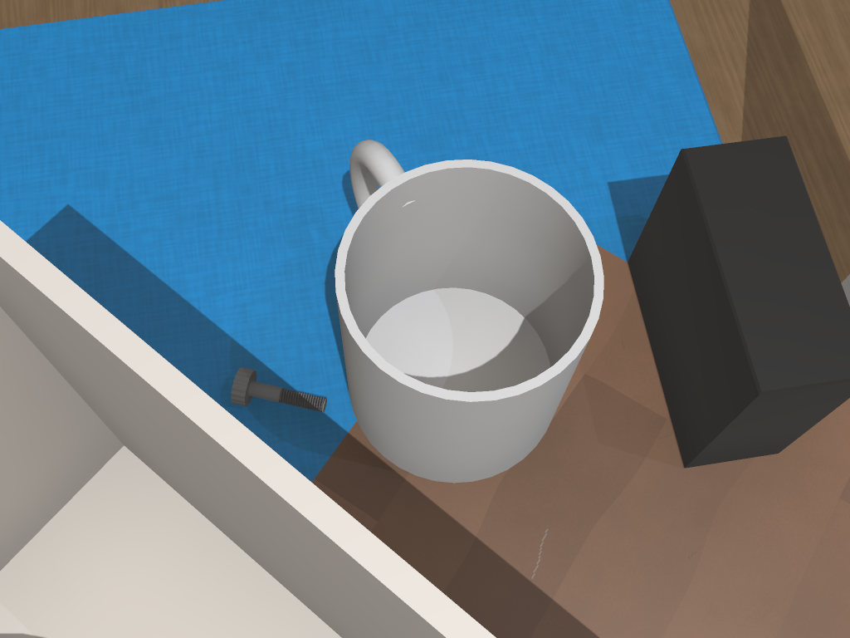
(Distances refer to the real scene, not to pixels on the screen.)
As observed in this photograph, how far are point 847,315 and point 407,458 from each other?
157 mm

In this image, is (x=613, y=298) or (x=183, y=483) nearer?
(x=183, y=483)

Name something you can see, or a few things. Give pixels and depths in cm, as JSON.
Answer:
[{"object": "box", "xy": [741, 302], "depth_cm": 31.1}, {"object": "bolt", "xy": [269, 392], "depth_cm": 37.5}]

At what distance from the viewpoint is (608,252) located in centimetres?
41.5

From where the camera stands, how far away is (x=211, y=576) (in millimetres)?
354

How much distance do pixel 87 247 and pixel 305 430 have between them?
0.12 meters

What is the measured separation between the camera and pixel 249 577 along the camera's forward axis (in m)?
0.35

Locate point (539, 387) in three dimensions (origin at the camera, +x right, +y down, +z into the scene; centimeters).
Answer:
(3.4, 2.0, 29.0)

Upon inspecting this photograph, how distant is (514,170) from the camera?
319 mm

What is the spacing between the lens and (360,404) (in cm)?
34.9

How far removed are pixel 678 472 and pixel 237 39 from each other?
275 mm

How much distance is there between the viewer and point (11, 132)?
0.43 meters

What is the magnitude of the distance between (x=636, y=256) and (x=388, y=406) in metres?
0.14

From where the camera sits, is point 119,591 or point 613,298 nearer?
point 119,591

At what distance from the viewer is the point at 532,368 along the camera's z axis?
38.8cm

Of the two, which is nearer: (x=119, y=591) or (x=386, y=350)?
(x=119, y=591)

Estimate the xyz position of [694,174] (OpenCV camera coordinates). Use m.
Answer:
(0.091, -0.048, 0.330)

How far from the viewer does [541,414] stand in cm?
32.7
